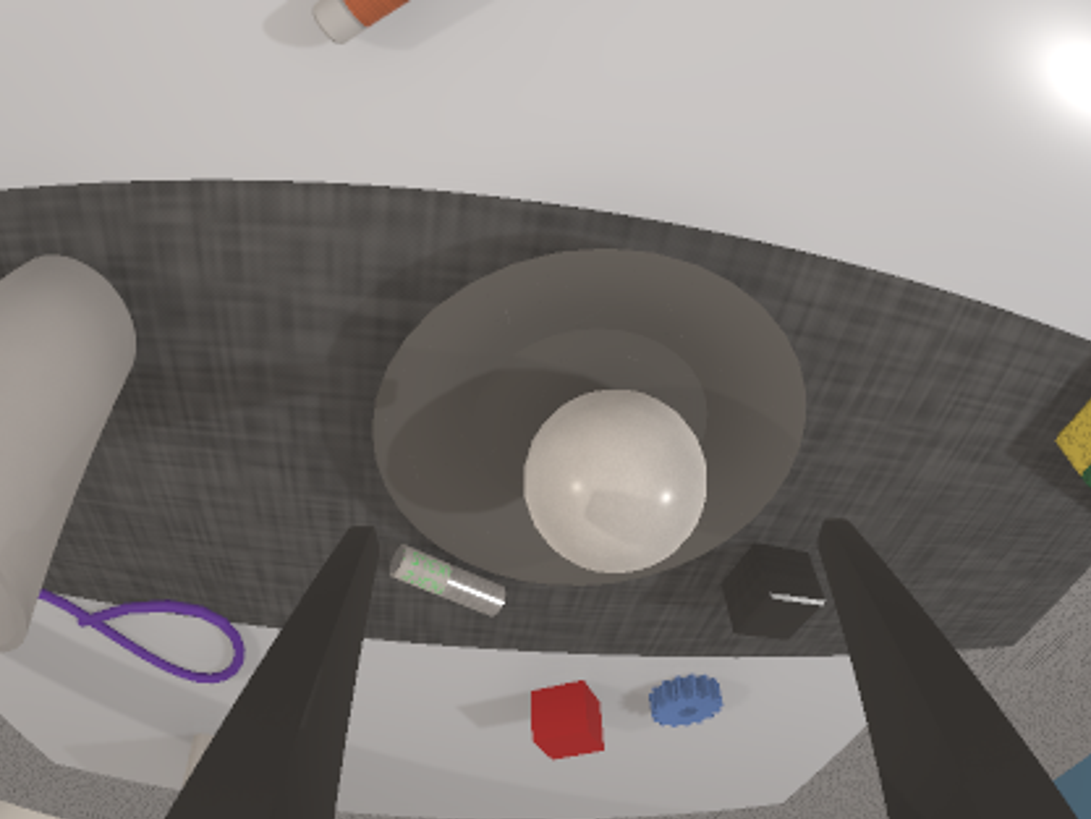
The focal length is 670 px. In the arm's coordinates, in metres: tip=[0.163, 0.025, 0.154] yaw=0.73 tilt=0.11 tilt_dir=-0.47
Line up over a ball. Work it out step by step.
Ball: at (616, 480)
Going straight down, the gripper lands at: (575, 329)
Offset right in the image ≈ 0.007 m
Offset up in the image ≈ -0.018 m
Image right, in the arm's axes = (cos(yaw), sin(yaw)) = (cos(0.73), sin(0.73)) = (0.745, 0.667)
Image up, in the arm's axes = (-sin(yaw), cos(yaw)) = (-0.667, 0.745)
Move = offset right × image right + offset up × image up = 0.007 × (0.745, 0.667) + (-0.018) × (-0.667, 0.745) = (0.017, -0.009) m
New position = tip + move = (0.163, 0.025) + (0.017, -0.009) = (0.180, 0.016) m
Distance to move = √(0.017² + (-0.009)²) = 0.019 m
Already lined up (within 0.02 m)? 0.019 < 0.02, so yes
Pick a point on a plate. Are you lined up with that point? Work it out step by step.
Plate: at (558, 351)
Going straight down, the gripper lands at: (575, 329)
Offset right in the image ≈ -0.006 m
Offset up in the image ≈ -0.008 m
Image right, in the arm's axes = (cos(yaw), sin(yaw)) = (cos(0.73), sin(0.73)) = (0.745, 0.667)
Image up, in the arm's axes = (-sin(yaw), cos(yaw)) = (-0.667, 0.745)
Move = offset right × image right + offset up × image up = -0.006 × (0.745, 0.667) + (-0.008) × (-0.667, 0.745) = (0.001, -0.010) m
New position = tip + move = (0.163, 0.025) + (0.001, -0.010) = (0.164, 0.015) m
Distance to move = √(0.001² + (-0.010)²) = 0.010 m
Lined up (within 0.02 m)? 0.010 < 0.02, so yes
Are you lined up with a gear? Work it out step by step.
Gear: at (686, 699)
Going straight down, the gripper lands at: (575, 329)
Offset right in the image ≈ 0.064 m
Offset up in the image ≈ -0.231 m
Image right, in the arm's axes = (cos(yaw), sin(yaw)) = (cos(0.73), sin(0.73)) = (0.745, 0.667)
Image up, in the arm's axes = (-sin(yaw), cos(yaw)) = (-0.667, 0.745)
Move = offset right × image right + offset up × image up = 0.064 × (0.745, 0.667) + (-0.231) × (-0.667, 0.745) = (0.202, -0.129) m
New position = tip + move = (0.163, 0.025) + (0.202, -0.129) = (0.365, -0.104) m
Distance to move = √(0.202² + (-0.129)²) = 0.240 m
Lined up (within 0.02 m)? 0.240 ≥ 0.02, so no
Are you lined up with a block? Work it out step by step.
Block: at (773, 592)
Going straight down, the gripper lands at: (575, 329)
Offset right in the image ≈ 0.081 m
Offset up in the image ≈ -0.110 m
Image right, in the arm's axes = (cos(yaw), sin(yaw)) = (cos(0.73), sin(0.73)) = (0.745, 0.667)
Image up, in the arm's axes = (-sin(yaw), cos(yaw)) = (-0.667, 0.745)
Move = offset right × image right + offset up × image up = 0.081 × (0.745, 0.667) + (-0.110) × (-0.667, 0.745) = (0.134, -0.028) m
New position = tip + move = (0.163, 0.025) + (0.134, -0.028) = (0.297, -0.003) m
Distance to move = √(0.134² + (-0.028)²) = 0.137 m
Lined up (within 0.02 m)? 0.137 ≥ 0.02, so no
